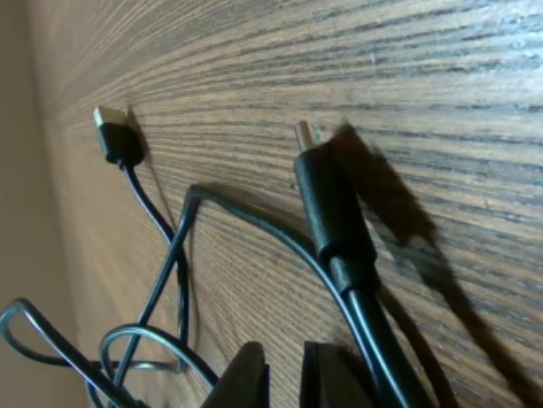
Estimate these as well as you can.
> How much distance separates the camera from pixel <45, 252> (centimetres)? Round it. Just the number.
69
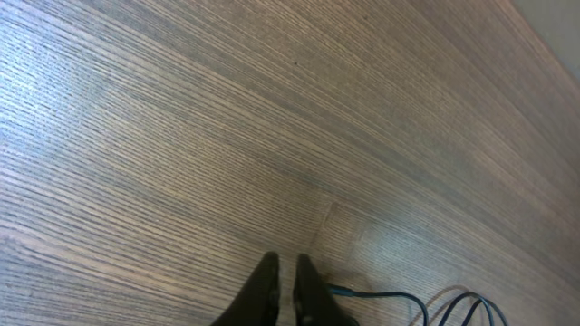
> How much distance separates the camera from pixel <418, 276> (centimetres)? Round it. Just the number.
26
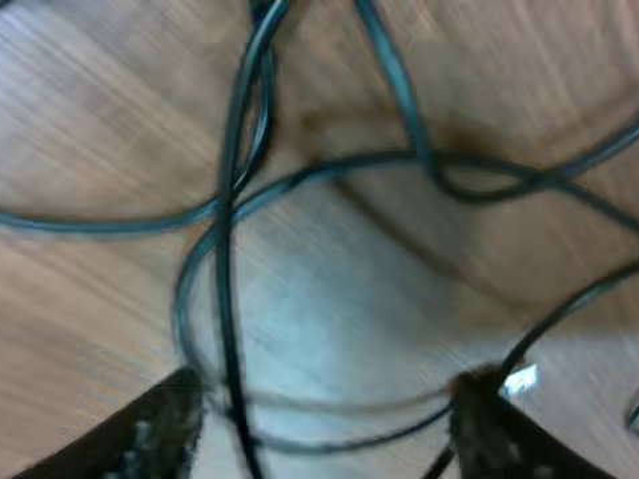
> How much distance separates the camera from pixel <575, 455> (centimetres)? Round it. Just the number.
6
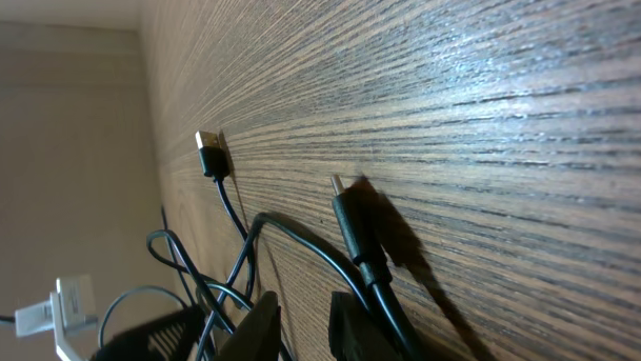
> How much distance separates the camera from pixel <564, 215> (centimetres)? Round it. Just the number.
5
